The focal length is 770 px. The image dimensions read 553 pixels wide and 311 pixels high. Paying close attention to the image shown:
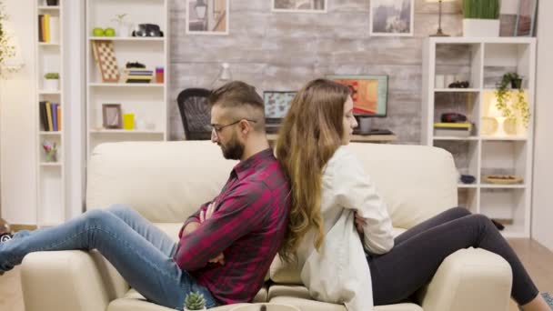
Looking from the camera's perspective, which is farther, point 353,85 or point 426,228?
point 353,85

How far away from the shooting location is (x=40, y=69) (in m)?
6.72

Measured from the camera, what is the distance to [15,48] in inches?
251

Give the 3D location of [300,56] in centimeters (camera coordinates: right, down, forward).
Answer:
(22, -90, 704)

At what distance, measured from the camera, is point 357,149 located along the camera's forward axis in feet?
11.6

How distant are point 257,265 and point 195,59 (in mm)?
4518

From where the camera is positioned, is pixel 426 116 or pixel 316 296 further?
pixel 426 116

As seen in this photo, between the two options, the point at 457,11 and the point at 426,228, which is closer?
the point at 426,228

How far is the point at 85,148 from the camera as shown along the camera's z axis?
6871 millimetres

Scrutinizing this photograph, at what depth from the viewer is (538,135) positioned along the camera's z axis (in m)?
6.39

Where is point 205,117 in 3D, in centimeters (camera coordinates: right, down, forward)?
(-60, -32, 653)

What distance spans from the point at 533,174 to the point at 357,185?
4.32m

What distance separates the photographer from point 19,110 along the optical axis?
6.62m

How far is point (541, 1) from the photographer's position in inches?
253

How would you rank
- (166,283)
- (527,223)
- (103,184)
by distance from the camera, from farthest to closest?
(527,223), (103,184), (166,283)

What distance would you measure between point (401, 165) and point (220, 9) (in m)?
3.91

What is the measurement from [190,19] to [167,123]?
38.0 inches

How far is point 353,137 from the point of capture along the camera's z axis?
647 cm

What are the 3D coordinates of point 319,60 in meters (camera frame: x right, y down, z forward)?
(0.39, -0.86, 7.03)

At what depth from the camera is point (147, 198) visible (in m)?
3.46

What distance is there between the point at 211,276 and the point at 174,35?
4581 mm

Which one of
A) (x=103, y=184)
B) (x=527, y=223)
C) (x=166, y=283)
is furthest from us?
(x=527, y=223)

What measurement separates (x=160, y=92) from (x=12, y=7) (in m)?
1.45
